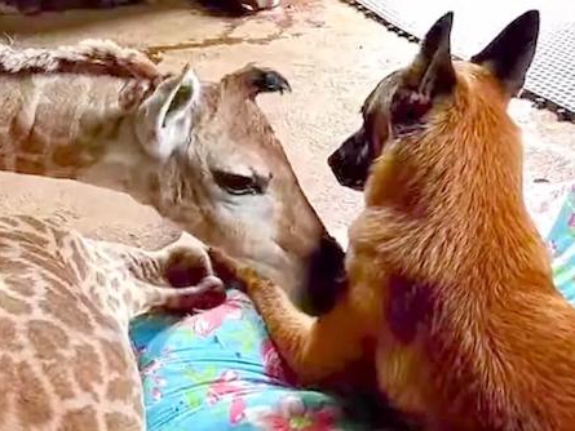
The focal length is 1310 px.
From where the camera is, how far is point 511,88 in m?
2.08

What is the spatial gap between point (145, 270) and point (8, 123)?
1.33 feet

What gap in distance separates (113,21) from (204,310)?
1.74m

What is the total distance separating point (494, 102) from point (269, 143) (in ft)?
1.38

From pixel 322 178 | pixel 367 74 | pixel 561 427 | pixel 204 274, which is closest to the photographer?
pixel 561 427

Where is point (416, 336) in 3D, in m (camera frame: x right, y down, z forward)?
(0.18, 0.17, 1.86)

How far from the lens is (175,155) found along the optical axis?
2.23 meters

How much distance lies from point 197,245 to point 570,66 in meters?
1.49

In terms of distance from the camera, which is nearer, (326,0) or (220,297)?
(220,297)

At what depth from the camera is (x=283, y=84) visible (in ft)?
7.30

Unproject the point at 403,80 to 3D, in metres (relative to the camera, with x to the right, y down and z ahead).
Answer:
(0.18, -0.20, 1.98)

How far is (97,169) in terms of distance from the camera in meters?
2.27

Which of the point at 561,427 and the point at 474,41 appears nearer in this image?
the point at 561,427

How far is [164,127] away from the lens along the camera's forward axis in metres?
2.16

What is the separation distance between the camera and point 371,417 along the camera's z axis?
2033 mm

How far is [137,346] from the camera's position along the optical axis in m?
2.33

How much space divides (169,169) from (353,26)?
179cm

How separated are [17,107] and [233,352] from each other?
561mm

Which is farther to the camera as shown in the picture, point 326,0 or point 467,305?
point 326,0

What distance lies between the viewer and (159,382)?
7.14ft

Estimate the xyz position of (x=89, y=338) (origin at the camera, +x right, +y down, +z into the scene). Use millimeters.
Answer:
(-279, 174, 1842)

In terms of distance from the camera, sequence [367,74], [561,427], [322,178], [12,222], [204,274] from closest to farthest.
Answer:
[561,427], [12,222], [204,274], [322,178], [367,74]

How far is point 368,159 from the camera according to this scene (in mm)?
2119
